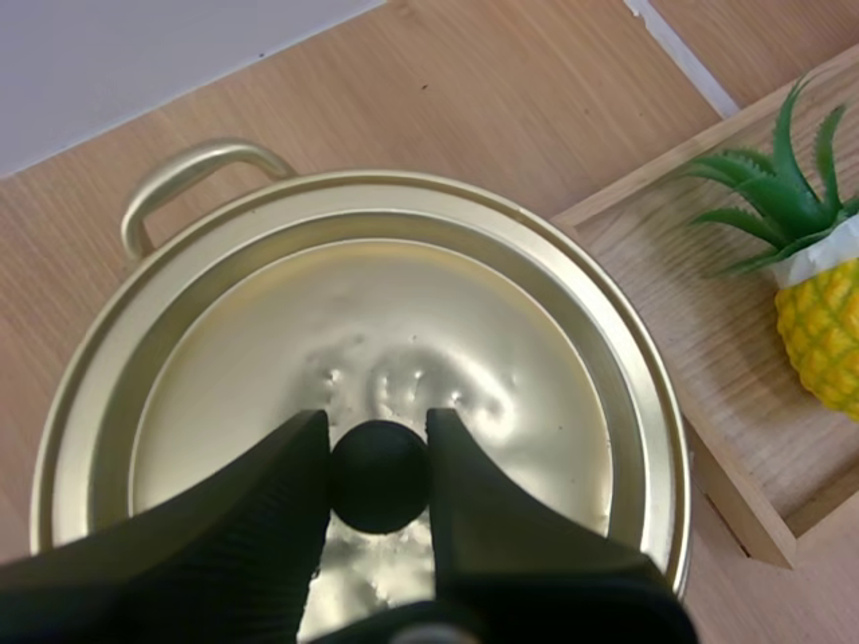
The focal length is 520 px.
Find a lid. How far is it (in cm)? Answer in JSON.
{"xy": [359, 295], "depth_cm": 15.2}
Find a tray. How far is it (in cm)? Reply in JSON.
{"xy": [776, 456], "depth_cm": 21.5}
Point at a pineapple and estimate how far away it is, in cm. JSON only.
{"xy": [810, 228], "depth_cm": 19.1}
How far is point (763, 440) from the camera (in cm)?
21.6
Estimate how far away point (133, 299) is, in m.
0.14
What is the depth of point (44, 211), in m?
0.23
